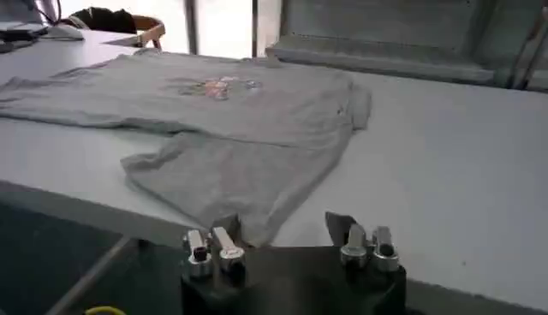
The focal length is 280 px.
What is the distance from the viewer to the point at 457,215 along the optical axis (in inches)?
9.98

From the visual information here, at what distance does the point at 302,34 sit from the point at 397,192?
1.433m

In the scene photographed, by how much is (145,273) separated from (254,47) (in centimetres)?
95.9

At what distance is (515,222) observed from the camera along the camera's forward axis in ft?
0.817

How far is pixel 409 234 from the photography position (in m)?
0.230

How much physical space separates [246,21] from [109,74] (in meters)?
1.408

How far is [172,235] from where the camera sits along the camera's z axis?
0.239m

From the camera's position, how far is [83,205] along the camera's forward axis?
0.253m

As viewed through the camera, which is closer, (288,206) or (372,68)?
(288,206)

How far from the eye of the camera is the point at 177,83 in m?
0.539

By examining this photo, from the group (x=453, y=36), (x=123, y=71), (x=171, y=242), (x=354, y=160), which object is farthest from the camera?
(x=453, y=36)

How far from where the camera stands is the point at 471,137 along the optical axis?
397 millimetres

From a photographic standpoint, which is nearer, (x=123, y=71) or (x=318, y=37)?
(x=123, y=71)

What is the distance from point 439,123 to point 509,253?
0.869 ft

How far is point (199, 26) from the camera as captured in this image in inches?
74.36

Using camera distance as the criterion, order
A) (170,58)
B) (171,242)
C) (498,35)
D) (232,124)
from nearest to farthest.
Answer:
(171,242)
(232,124)
(170,58)
(498,35)

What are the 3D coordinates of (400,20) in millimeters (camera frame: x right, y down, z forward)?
(599, -696, 1371)

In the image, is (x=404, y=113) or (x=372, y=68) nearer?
(x=404, y=113)

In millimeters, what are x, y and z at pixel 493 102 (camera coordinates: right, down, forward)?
(418, -117, 543)

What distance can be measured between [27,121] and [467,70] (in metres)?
1.325

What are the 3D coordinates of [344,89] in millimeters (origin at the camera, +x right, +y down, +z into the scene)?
(131, -143, 551)

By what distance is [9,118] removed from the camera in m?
0.384

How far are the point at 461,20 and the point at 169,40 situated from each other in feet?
5.891
